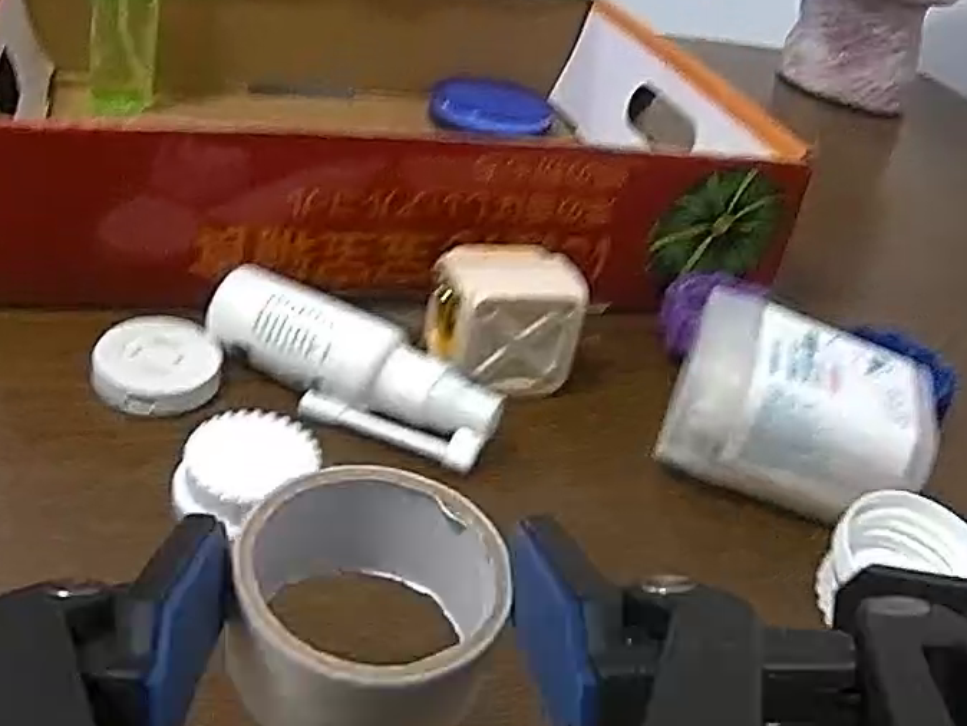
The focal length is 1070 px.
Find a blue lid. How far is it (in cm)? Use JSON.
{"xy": [491, 105], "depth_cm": 55.8}
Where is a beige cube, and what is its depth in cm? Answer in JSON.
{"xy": [510, 317], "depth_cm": 33.5}
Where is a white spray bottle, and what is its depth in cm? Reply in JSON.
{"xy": [345, 346], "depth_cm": 32.2}
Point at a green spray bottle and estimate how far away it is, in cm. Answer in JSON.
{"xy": [125, 9], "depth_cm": 49.3}
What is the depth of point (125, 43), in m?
0.501
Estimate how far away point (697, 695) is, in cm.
8.2
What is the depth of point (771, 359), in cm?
31.1
